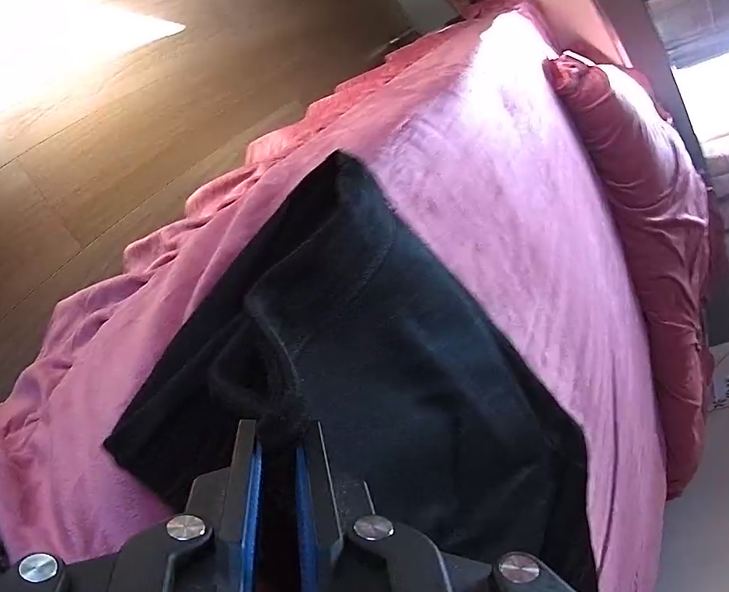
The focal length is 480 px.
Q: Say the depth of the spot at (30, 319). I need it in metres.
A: 0.466 m
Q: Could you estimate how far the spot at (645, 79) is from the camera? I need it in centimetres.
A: 136.8 cm
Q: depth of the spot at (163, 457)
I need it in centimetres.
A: 13.7 cm
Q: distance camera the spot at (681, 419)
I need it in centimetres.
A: 127.6 cm
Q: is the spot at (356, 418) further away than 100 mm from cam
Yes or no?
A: yes
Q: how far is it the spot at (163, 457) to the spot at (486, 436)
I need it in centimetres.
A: 17.7 cm
